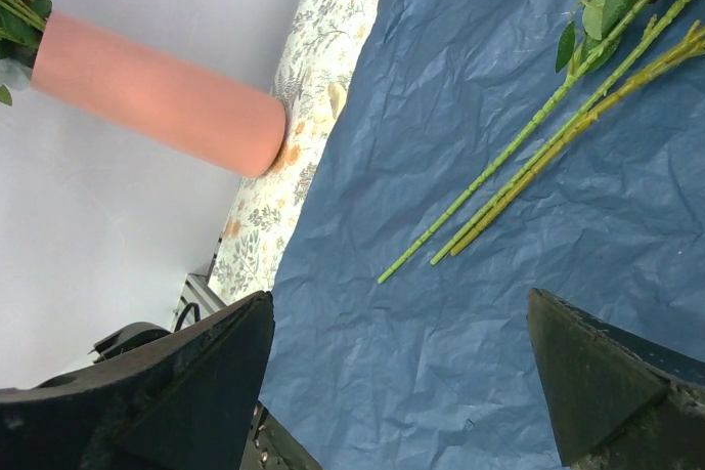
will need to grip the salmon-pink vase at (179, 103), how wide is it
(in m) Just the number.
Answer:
0.102
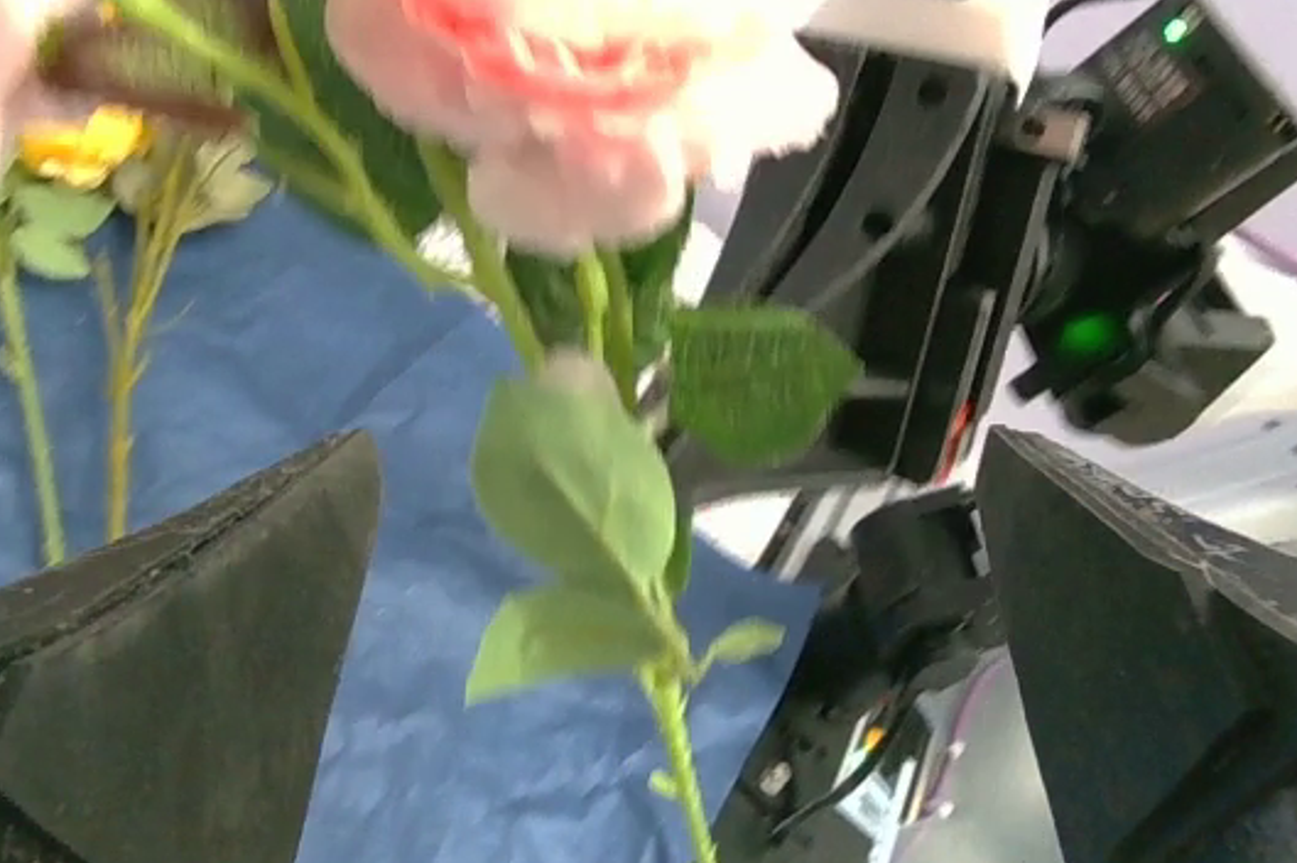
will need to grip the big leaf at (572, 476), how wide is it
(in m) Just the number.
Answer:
0.039
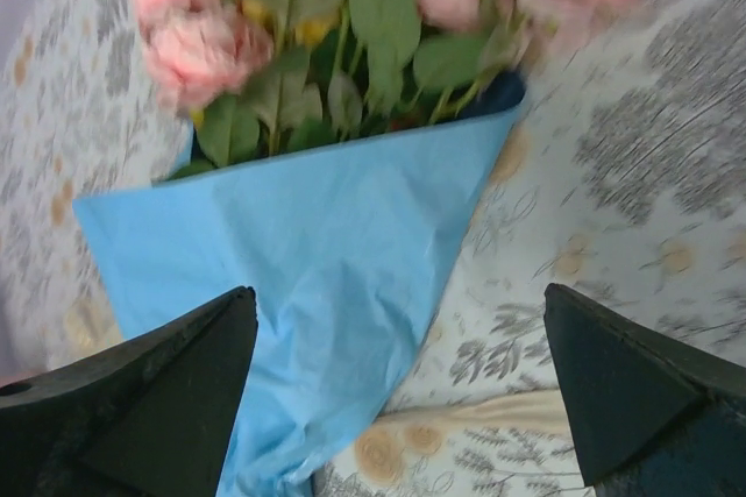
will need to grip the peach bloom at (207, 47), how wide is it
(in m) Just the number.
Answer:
0.042
